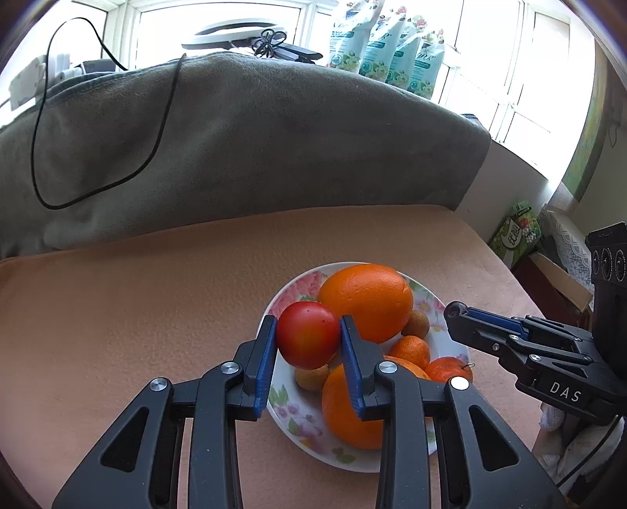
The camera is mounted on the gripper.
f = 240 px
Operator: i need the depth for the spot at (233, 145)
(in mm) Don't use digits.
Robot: One hundred ninety-four millimetres.
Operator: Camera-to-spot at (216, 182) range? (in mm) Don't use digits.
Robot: Two hundred ten millimetres.
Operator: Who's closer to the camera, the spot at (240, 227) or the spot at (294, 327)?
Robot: The spot at (294, 327).
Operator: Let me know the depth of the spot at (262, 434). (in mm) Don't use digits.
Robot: One hundred thirty-three millimetres.
